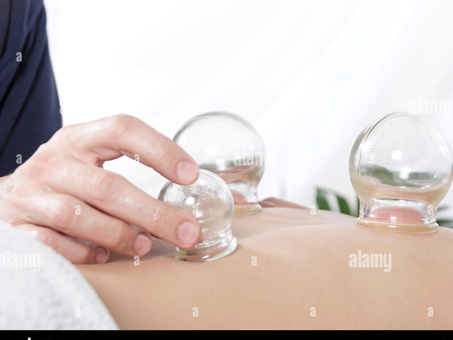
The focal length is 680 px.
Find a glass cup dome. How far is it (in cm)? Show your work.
Location: (401, 173)
Opposite edges: (397, 230), (405, 113)
Size in pixels = √((405 - 397)² + (230 - 113)²) = 117 px
Real size ≈ 7.7 cm
Distance from the camera = focal length · real size / size in pixels = 680 · 7.7 / 117 = 44.8 cm
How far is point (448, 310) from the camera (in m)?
0.355
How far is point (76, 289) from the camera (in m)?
0.311
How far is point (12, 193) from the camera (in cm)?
38.9
